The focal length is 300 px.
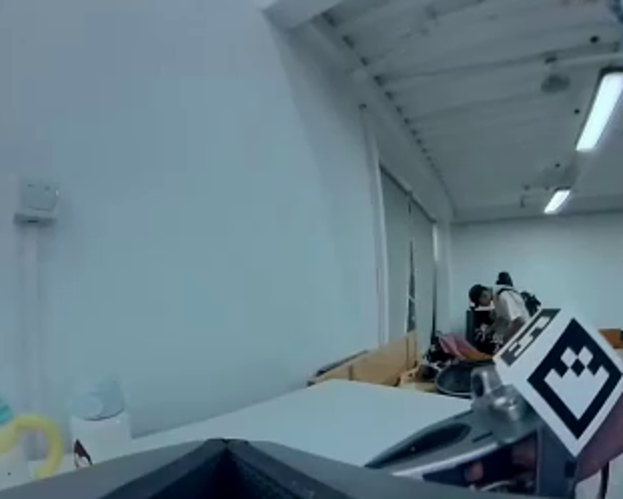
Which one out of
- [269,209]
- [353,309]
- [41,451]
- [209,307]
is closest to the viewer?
[41,451]

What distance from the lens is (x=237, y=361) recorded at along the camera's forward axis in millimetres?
877

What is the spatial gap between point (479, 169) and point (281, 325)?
393.8 centimetres

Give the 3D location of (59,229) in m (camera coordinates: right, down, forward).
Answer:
(-0.508, -0.061, 0.484)

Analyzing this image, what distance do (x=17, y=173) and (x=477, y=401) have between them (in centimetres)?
79.7

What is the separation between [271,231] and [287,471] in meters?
1.058

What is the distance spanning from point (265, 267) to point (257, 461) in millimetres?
987

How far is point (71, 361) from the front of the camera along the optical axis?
45.7cm

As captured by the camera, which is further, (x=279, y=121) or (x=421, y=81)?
(x=421, y=81)

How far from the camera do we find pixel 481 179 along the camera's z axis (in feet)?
14.032

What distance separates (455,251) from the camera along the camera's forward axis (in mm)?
5242

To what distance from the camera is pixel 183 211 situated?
2.558ft

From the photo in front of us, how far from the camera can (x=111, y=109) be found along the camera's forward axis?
62.4 centimetres

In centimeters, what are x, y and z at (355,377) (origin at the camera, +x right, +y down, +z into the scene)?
(24.0, 62.3, 145.5)

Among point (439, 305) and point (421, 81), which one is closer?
point (421, 81)

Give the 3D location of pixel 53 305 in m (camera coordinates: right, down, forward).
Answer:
(-0.505, 0.099, 0.448)

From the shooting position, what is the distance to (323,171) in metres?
1.575

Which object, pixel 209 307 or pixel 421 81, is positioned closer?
pixel 209 307

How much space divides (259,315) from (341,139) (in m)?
1.301

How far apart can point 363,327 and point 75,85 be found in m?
1.767

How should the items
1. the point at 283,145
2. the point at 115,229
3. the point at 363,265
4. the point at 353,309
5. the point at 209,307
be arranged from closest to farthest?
the point at 115,229 < the point at 209,307 < the point at 283,145 < the point at 353,309 < the point at 363,265

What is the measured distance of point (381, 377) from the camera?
1812 millimetres

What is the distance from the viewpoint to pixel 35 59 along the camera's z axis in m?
0.459
